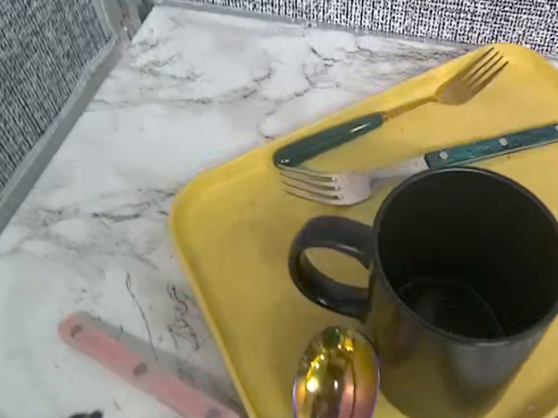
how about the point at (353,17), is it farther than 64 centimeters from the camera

No.

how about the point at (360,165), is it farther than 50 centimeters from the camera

No.

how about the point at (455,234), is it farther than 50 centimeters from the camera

No.

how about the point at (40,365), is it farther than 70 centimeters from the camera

No.

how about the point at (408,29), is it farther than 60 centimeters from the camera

No.

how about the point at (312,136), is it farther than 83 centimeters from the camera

No.

